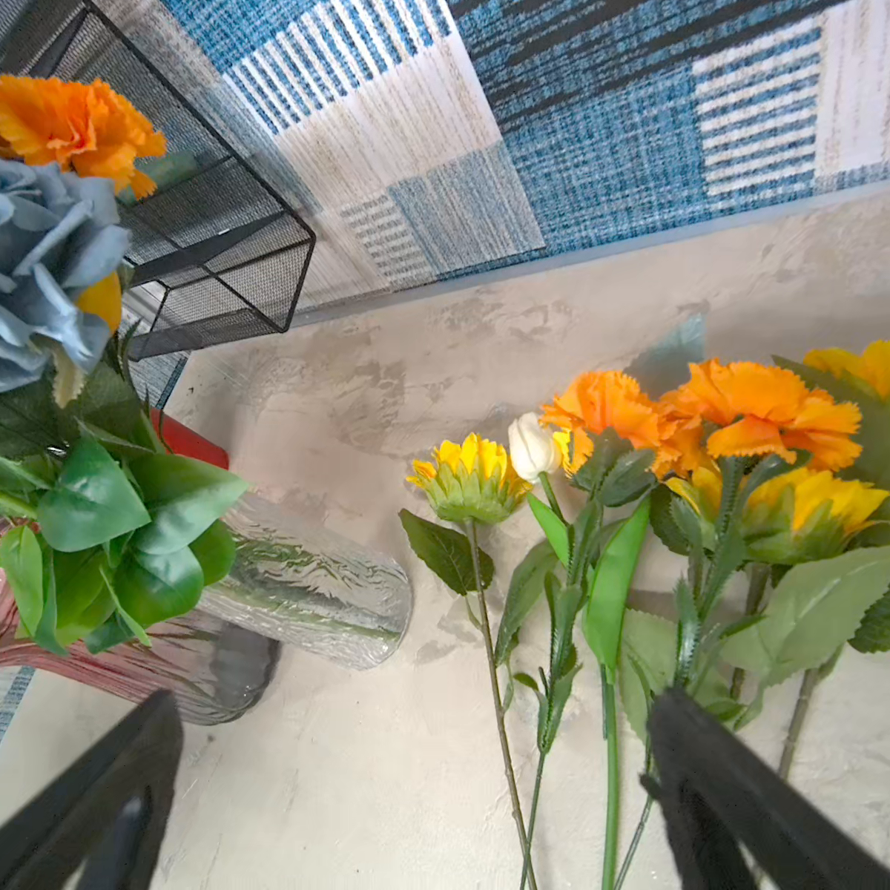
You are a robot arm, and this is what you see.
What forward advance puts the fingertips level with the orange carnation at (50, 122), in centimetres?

The forward offset of the orange carnation at (50, 122) from the gripper's fingertips along the tool axis is 16.8 centimetres.

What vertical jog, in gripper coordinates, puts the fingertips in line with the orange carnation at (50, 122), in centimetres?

The up/down offset of the orange carnation at (50, 122) from the tool axis, in the gripper's own frame, is 10.5 centimetres up.

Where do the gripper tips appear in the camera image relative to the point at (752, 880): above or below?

In the camera image, the gripper tips are above the point at (752, 880).

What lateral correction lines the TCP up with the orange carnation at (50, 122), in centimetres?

The horizontal offset in the image from the tool tip to the orange carnation at (50, 122) is 14.8 centimetres left.

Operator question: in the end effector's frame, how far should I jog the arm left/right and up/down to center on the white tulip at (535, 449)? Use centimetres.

The alignment correction needed for the white tulip at (535, 449) in the gripper frame is 7.8 centimetres right and 6.7 centimetres down.

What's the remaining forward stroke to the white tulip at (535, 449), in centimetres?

The forward offset of the white tulip at (535, 449) from the gripper's fingertips along the tool axis is 23.5 centimetres.

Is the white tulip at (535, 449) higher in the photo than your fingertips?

Yes.

